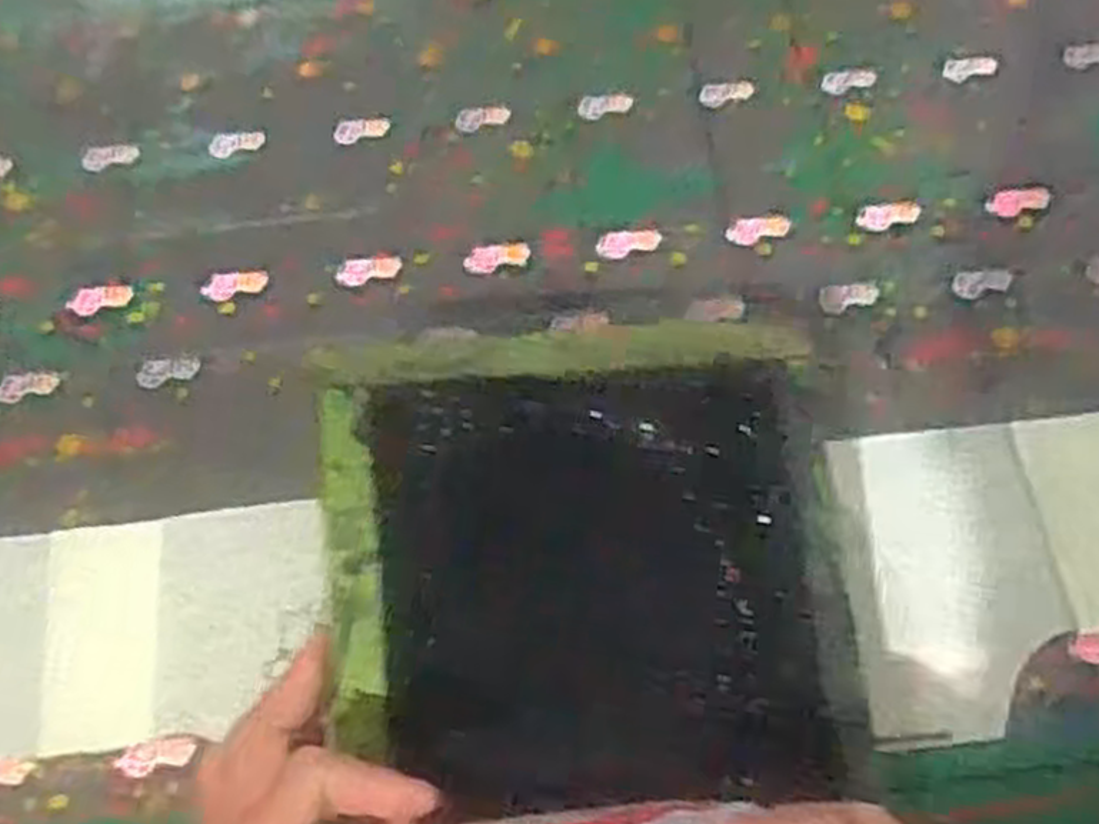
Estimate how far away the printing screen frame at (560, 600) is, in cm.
49.5
